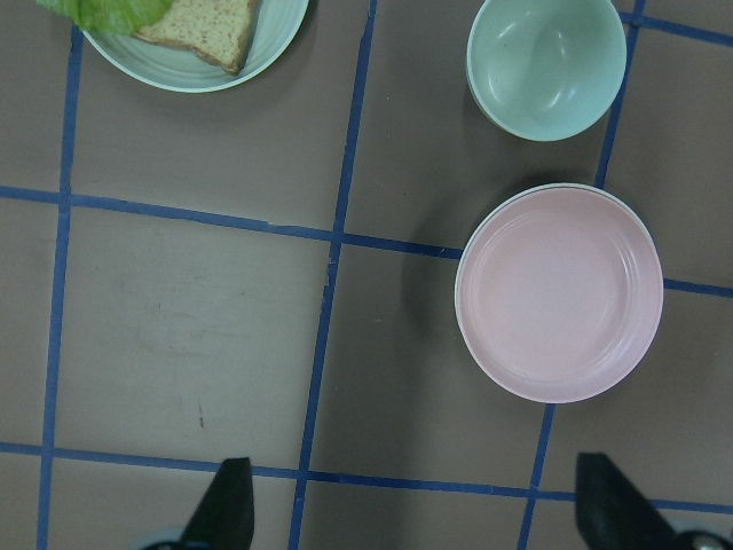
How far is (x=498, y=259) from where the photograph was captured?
50.8 cm

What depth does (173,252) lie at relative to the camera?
1.598ft

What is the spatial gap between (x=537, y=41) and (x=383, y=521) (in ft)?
1.607

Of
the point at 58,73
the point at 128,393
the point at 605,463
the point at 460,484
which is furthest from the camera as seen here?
the point at 460,484

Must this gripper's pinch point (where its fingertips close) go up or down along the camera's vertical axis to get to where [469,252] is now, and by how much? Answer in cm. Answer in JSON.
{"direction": "up", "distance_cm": 8.0}

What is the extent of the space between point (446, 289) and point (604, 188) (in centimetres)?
18.2

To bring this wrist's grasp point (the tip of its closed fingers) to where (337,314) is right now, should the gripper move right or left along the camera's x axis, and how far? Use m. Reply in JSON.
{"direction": "left", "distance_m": 0.043}

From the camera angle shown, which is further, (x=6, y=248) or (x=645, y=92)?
(x=645, y=92)

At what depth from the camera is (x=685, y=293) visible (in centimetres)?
54.0

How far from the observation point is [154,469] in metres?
0.517

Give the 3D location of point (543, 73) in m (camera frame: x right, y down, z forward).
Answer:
(0.159, -0.186, 0.485)

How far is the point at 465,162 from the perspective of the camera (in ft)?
1.640

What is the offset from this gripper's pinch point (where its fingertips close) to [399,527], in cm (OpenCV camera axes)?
(1.8, 20.2, 39.1)

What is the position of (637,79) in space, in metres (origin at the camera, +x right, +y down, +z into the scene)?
(0.254, -0.187, 0.503)

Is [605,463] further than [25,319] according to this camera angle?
No

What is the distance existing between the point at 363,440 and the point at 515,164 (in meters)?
0.308

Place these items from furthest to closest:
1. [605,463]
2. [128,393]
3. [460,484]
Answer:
[460,484]
[128,393]
[605,463]

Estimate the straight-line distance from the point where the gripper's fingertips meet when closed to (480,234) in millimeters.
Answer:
351

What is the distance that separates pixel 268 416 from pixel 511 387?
23.6 cm

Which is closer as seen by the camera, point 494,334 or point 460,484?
point 494,334

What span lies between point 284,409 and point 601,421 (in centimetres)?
32.8

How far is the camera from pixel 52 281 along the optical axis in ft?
1.578

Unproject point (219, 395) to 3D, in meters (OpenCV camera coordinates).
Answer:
(-0.145, 0.114, 0.512)

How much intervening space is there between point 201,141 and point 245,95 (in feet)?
0.187

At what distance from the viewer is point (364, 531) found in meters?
0.548

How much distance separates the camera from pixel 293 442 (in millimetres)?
526

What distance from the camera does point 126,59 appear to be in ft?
1.461
